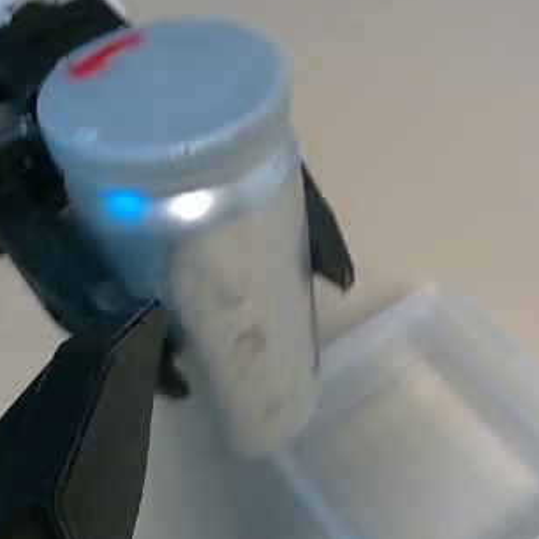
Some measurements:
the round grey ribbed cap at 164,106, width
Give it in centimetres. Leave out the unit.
4.9

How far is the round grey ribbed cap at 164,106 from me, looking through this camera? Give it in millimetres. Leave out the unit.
136

